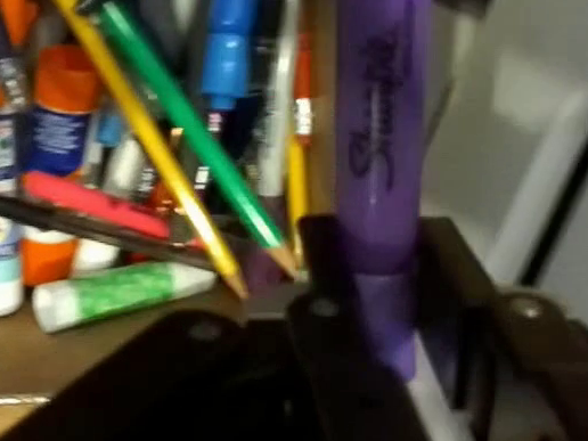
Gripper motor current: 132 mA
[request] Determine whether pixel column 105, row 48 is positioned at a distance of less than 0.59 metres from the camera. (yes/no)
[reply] Yes.
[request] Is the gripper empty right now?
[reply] No, it isn't.
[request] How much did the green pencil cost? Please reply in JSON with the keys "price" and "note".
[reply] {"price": null, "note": "The photo can't show what the green pencil cost."}
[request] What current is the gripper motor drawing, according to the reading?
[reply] The gripper motor is drawing 132 mA.
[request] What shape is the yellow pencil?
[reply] It is long, thin and straight, narrowing to a point at one end.
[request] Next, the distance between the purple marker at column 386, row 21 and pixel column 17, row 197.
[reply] 0.213 metres.
